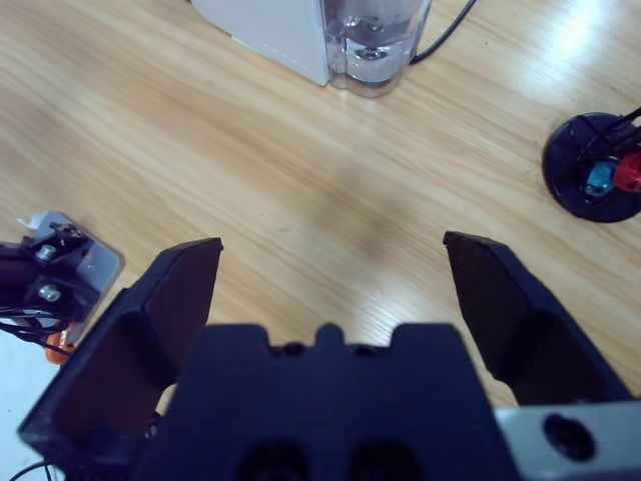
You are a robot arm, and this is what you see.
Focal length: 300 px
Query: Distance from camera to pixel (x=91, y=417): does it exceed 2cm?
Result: yes
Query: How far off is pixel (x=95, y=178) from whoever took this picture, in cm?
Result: 33.4cm.
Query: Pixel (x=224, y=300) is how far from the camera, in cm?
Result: I'd estimate 31.0cm.
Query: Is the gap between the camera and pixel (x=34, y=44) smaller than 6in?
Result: no
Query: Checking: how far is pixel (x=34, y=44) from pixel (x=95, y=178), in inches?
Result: My estimate is 8.7in.
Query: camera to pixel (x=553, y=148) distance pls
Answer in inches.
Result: About 11.3in from the camera.
